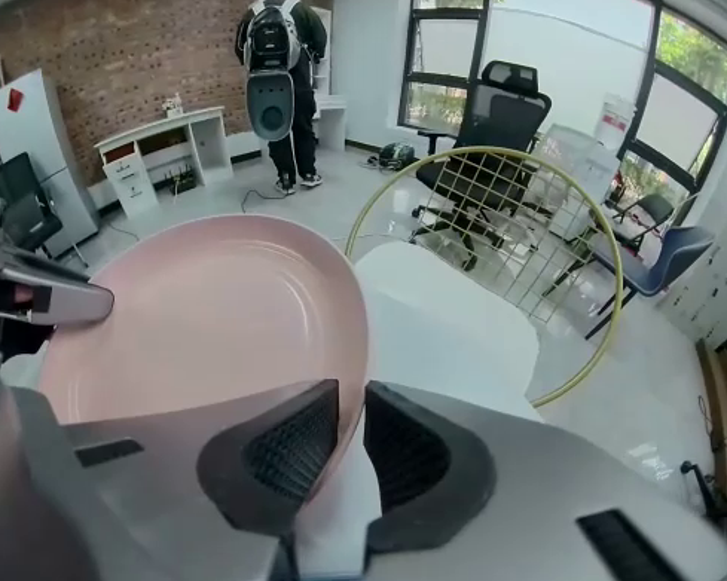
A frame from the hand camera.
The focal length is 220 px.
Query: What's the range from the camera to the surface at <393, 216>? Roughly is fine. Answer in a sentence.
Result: The estimated depth of the surface at <393, 216> from the camera is 5 ft.
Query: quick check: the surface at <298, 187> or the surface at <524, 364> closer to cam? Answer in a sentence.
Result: When the surface at <298, 187> and the surface at <524, 364> are compared by distance to the camera, the closer is the surface at <524, 364>.
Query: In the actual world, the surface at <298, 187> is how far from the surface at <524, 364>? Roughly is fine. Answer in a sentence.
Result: A straight line from the surface at <298, 187> to the surface at <524, 364> would be 7 ft long.
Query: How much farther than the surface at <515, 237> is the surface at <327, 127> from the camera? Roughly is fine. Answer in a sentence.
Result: Taking the surface at <515, 237> as the reference, the surface at <327, 127> is farther away by 4 ft.
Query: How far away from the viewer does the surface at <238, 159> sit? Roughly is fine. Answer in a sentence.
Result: The estimated depth of the surface at <238, 159> from the camera is 8 ft.
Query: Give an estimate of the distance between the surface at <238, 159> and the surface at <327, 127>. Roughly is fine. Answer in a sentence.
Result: The vector from the surface at <238, 159> to the surface at <327, 127> has a length of 4 ft.
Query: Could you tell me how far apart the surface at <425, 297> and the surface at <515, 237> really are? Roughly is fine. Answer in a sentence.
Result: Taking depth into account, the surface at <425, 297> and the surface at <515, 237> are 5 ft apart.
